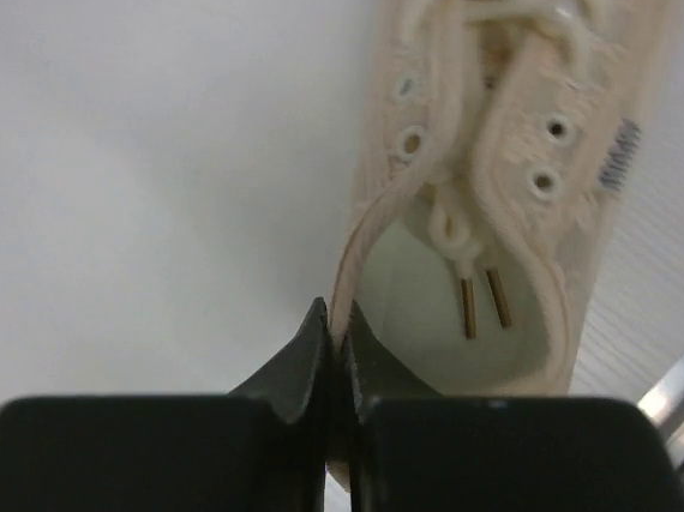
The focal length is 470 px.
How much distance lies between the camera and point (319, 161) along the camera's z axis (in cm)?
19.3

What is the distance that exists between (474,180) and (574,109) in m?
0.041

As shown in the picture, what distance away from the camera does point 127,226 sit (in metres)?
0.207

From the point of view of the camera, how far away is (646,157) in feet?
0.566

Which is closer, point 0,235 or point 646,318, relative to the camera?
point 646,318

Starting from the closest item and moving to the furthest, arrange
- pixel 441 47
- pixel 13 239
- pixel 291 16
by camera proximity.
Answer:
pixel 441 47
pixel 291 16
pixel 13 239

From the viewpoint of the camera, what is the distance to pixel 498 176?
15.1 centimetres

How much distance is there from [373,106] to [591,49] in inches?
2.97

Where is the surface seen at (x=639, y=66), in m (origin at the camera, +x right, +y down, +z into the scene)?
(0.103, -0.066, 0.159)

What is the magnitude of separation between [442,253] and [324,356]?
90 mm

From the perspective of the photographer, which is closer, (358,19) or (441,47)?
(441,47)

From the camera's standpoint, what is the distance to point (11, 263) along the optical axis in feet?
0.711

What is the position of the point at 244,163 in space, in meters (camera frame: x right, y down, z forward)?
(-0.041, -0.039, 0.198)

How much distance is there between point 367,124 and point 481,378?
10.5cm

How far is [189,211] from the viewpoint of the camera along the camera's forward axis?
0.663 feet

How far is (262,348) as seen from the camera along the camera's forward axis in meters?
0.197

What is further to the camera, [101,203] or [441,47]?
[101,203]

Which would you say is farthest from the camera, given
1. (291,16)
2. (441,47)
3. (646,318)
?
(291,16)

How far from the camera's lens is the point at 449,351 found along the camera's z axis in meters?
0.178

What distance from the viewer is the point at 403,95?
0.518ft

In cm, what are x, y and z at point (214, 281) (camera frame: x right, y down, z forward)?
(-5.4, 1.1, 20.0)

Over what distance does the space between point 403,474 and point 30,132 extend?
0.809 feet
